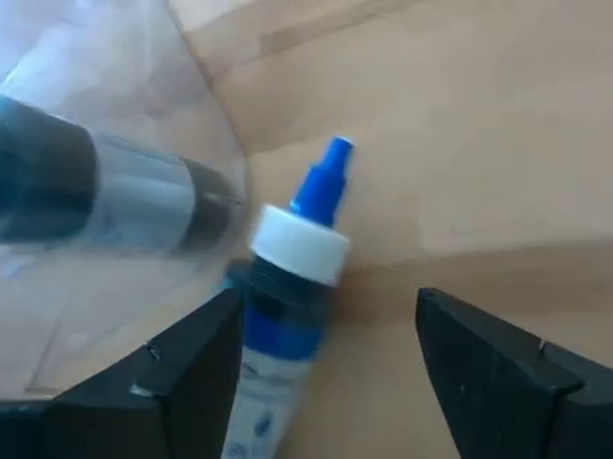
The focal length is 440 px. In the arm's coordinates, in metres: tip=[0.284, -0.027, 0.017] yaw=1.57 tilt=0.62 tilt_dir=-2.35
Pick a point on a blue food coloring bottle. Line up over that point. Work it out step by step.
Blue food coloring bottle: at (279, 314)
Going straight down, the gripper lands at: (376, 302)
Offset right in the picture ≈ -0.019 m
Offset up in the picture ≈ -0.002 m
Picture right, in the arm's axes = (cos(yaw), sin(yaw)) = (cos(1.57), sin(1.57)) = (0.001, 1.000)
Picture up, in the arm's axes = (-sin(yaw), cos(yaw)) = (-1.000, 0.001)
Move = offset right * picture right + offset up * picture up = -0.019 * (0.001, 1.000) + (-0.002) * (-1.000, 0.001) = (0.002, -0.019) m
Goal = tip + move = (0.284, -0.027) + (0.002, -0.019) = (0.286, -0.046) m
Length of the move = sqrt(0.002^2 + (-0.019)^2) = 0.019 m
Lined up before the move (within 0.02 m)? 0.019 < 0.02, so yes
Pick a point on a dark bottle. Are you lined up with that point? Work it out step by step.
Dark bottle: at (74, 187)
Going straight down, the gripper lands at: (376, 302)
Offset right in the picture ≈ -0.059 m
Offset up in the picture ≈ 0.031 m
Picture right, in the arm's axes = (cos(yaw), sin(yaw)) = (cos(1.57), sin(1.57)) = (0.001, 1.000)
Picture up, in the arm's axes = (-sin(yaw), cos(yaw)) = (-1.000, 0.001)
Move = offset right * picture right + offset up * picture up = -0.059 * (0.001, 1.000) + 0.031 * (-1.000, 0.001) = (-0.031, -0.059) m
Goal = tip + move = (0.284, -0.027) + (-0.031, -0.059) = (0.253, -0.086) m
Length of the move = sqrt((-0.031)^2 + (-0.059)^2) = 0.067 m
Lined up (within 0.02 m)? 0.067 >= 0.02, so no
